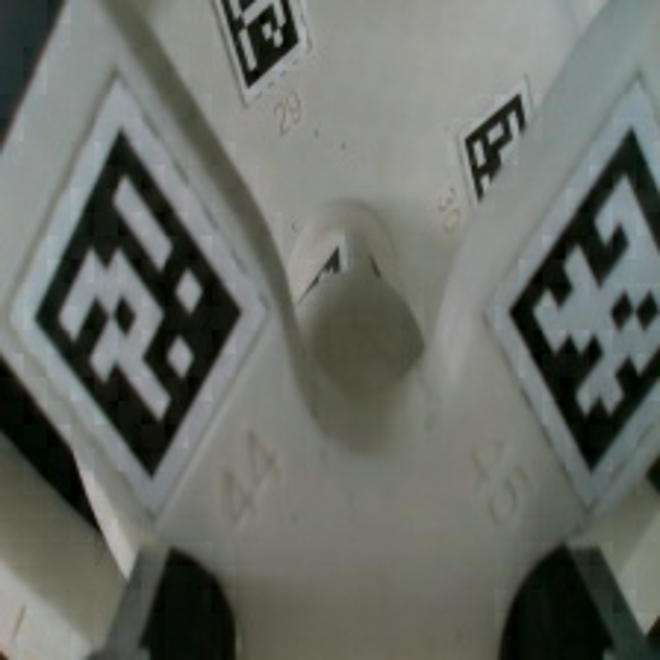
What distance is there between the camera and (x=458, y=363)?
6.3cm

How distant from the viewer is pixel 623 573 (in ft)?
0.574

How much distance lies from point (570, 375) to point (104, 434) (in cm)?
6.2

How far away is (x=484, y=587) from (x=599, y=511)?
1.8cm

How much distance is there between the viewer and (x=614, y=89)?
5.5cm

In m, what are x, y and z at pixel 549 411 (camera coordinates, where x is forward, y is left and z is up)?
(0.063, -0.029, -0.007)

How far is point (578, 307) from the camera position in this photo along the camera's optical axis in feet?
0.197

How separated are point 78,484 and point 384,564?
161 millimetres

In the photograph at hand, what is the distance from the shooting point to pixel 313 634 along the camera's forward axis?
0.073 metres

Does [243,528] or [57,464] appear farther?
[57,464]

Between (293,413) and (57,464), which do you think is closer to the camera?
(293,413)

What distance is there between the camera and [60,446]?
0.600 feet

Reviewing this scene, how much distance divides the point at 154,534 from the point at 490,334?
50 millimetres

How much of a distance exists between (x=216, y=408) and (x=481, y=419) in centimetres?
3.6

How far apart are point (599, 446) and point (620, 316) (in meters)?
0.011

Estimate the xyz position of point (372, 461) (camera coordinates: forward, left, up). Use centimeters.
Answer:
(6.6, -0.5, -1.1)

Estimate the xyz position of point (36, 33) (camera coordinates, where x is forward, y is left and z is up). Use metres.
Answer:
(0.153, 0.098, 0.054)

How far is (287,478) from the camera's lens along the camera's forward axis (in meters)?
0.066

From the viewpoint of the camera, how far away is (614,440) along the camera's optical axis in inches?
2.54

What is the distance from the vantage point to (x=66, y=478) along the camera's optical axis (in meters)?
0.185
